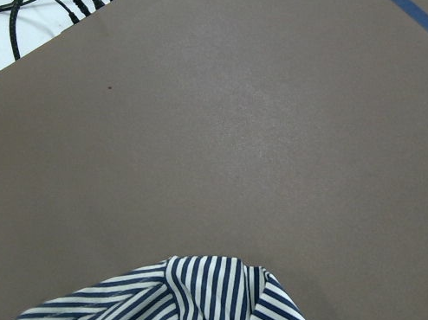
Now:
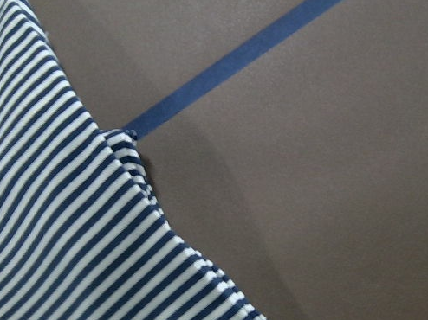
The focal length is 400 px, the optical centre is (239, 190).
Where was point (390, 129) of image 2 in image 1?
out of view
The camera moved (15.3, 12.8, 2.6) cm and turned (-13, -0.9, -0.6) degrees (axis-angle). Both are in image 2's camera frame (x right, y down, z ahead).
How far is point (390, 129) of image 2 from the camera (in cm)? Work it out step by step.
In image 1: out of view, so can't triangulate
Depth ≈ 16.7 cm
